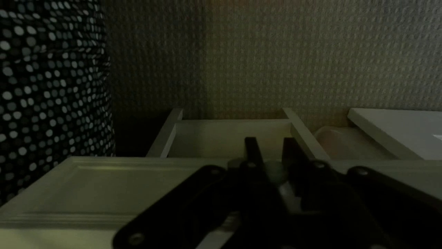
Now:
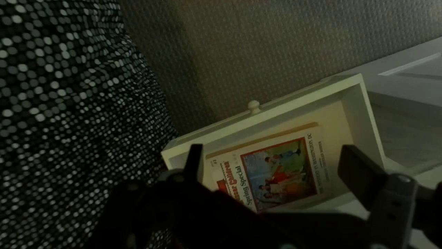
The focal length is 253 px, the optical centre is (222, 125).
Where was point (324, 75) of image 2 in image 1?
[357, 104]
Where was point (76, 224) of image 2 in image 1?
out of view
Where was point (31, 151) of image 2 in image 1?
out of view
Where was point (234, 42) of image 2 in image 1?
[268, 16]
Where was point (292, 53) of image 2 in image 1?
[333, 61]
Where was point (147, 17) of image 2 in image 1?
out of view
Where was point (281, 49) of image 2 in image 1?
[322, 51]
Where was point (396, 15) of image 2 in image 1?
out of view
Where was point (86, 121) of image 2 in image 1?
out of view
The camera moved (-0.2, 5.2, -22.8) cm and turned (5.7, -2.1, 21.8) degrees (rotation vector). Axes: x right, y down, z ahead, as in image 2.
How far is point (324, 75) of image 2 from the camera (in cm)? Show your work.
In image 1: (357, 104)
Lens distortion: small
With the camera's turn undone = (357, 104) rotated by (-5.7, 2.1, -21.8) degrees = (354, 78)
Disparity in x = 354 - 324 = 30 px
Pixels from centre = 354 - 222 = 132 px
Depth = (focal length × move right - pixels from centre × move ahead) / disparity = (253 × (-0.2) - 132 × (-22.8)) / 30 = (-50.6 - (-3009.6)) / 30 = 2959 / 30 = 98.6 cm
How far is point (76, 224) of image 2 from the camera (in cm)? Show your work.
In image 1: out of view, so can't triangulate
Depth ≈ 29.1 cm
